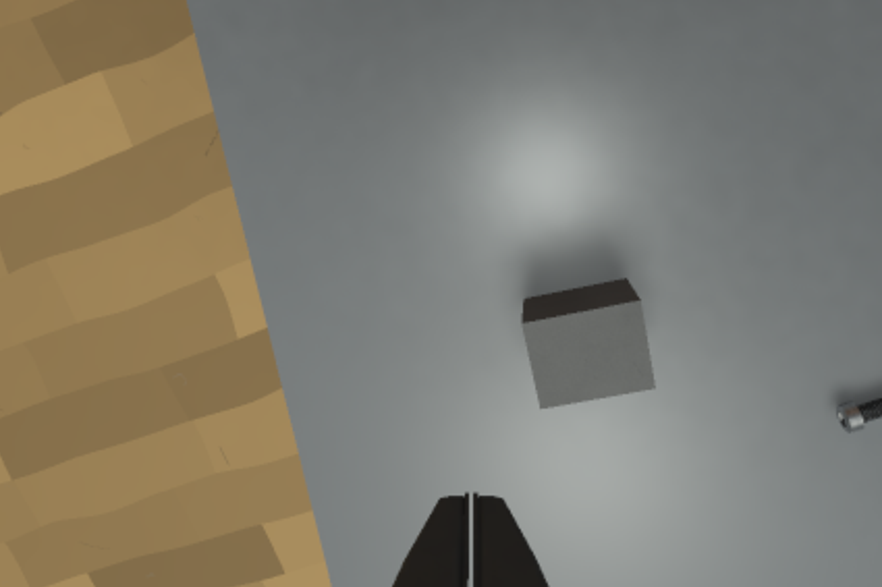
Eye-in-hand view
How much farther forward along the gripper's pointing direction is the bolt than the fingertips? No need to be exact.
85mm.
L/R offset to the bolt from the tips? No need to be exact.
Right 124mm.
How far forward must the end effector still travel before its fingertips draw level with the block? No need to be exact.
78mm.
how far till the fingertips are even with the point at column 430, row 364
No need to be exact.
106mm.
Does the extended centerline of the gripper come within 20mm of the point at column 430, row 364?
No.
How far sideways must you move the gripper to be aligned with the block? No need to be exact.
Right 31mm.
